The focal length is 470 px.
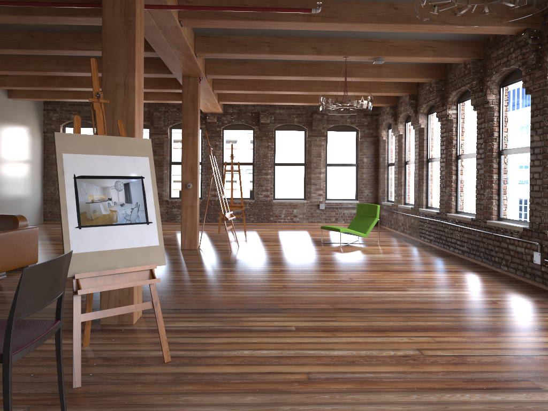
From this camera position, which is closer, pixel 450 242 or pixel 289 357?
pixel 289 357

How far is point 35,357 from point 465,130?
290 inches

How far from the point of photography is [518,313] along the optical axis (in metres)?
4.57

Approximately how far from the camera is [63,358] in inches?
131

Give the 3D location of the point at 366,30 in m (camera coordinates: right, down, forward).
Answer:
(1.14, -1.89, 5.85)

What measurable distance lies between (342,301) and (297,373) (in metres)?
1.96

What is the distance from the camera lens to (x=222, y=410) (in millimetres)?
2591

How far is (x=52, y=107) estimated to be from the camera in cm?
1308

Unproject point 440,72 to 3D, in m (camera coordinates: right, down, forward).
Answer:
(3.03, -2.02, 8.62)

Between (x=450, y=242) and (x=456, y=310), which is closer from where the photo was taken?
(x=456, y=310)

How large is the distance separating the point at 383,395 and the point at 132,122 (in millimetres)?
2865

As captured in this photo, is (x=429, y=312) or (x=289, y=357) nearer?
(x=289, y=357)

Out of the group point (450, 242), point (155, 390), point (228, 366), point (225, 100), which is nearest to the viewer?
point (155, 390)

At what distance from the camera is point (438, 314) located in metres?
4.51

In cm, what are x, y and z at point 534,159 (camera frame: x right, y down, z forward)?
(324, -30, 588)

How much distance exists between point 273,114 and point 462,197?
20.9 ft

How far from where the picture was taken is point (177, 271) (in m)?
6.50

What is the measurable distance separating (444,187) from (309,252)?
9.13 feet

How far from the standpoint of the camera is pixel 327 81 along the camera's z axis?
10.0 meters

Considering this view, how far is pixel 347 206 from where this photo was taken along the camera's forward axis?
44.0 feet

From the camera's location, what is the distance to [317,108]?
1336 centimetres

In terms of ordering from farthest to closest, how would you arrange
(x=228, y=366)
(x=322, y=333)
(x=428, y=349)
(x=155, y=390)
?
(x=322, y=333) → (x=428, y=349) → (x=228, y=366) → (x=155, y=390)

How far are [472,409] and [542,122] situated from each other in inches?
168
